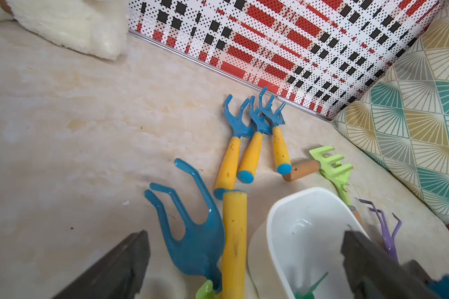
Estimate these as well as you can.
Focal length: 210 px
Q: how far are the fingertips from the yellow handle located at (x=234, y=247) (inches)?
4 inches.

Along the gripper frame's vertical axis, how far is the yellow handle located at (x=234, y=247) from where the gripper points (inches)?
Down 4 inches.

